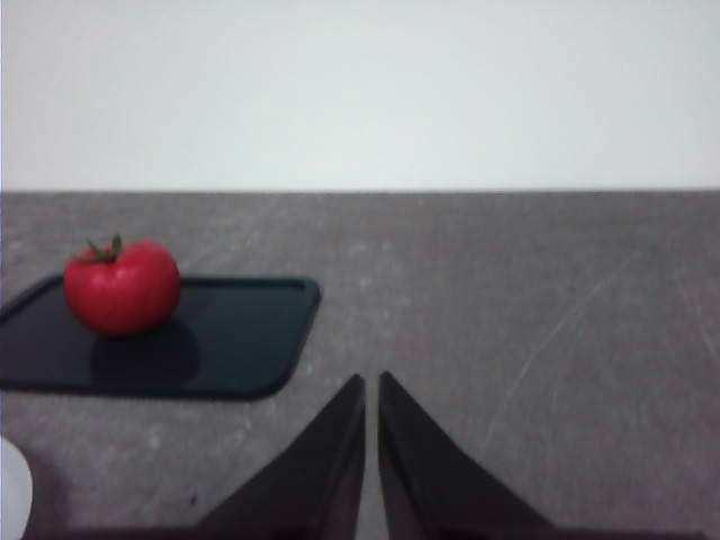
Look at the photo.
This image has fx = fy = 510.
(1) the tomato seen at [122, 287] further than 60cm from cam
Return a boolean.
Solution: false
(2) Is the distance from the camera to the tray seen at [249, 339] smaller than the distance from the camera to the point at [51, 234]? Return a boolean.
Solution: true
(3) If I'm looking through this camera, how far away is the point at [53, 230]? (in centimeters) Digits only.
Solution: 62.1
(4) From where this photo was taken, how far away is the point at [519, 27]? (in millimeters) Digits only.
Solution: 614
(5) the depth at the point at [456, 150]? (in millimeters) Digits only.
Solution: 685
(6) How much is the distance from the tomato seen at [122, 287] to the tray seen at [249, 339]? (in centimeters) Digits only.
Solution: 9.8
